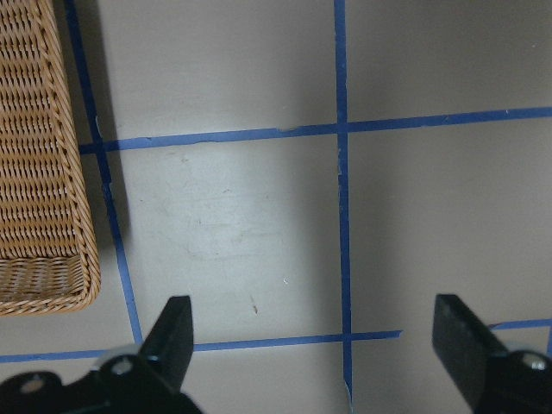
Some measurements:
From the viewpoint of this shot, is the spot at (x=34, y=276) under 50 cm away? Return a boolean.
True
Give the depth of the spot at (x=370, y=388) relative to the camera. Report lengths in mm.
About 480 mm.
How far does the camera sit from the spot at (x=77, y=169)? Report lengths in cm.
About 33.2 cm.
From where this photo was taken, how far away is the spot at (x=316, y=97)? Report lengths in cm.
About 37.6 cm.
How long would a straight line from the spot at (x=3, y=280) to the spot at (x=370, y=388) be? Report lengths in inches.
About 16.3 in.
